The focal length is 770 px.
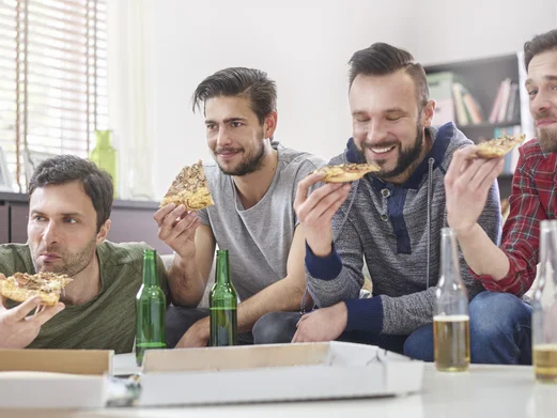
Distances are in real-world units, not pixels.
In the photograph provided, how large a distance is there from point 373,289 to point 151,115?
2.32 meters

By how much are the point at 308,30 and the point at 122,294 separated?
3571 mm

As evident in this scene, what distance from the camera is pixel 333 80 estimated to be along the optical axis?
5.70 metres

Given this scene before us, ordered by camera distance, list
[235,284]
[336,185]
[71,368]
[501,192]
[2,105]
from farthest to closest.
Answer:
[501,192] > [2,105] > [235,284] > [336,185] > [71,368]

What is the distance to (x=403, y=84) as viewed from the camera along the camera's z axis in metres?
2.34

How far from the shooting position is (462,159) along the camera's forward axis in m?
1.77

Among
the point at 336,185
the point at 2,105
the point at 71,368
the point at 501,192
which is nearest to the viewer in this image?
the point at 71,368

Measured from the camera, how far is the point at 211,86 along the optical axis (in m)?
2.84

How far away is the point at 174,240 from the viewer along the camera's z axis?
7.85 ft

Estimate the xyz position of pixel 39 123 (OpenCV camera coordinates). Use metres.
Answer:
(-1.27, -0.45, 4.12)

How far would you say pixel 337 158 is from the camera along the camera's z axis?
2464mm

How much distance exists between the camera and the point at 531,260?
2118 mm

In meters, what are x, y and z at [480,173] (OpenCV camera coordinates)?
(0.46, -0.08, 1.76)

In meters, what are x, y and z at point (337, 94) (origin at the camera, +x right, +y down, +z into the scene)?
(0.44, -0.85, 5.74)

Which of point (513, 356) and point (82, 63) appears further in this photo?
point (82, 63)

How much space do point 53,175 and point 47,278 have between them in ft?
1.38

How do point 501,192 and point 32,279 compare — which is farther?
point 501,192

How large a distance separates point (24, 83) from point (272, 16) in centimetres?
183

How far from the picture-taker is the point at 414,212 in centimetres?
229

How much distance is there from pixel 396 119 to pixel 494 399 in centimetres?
130

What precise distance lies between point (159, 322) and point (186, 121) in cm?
283

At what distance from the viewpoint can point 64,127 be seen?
4.21 meters

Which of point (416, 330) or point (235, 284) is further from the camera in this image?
point (235, 284)
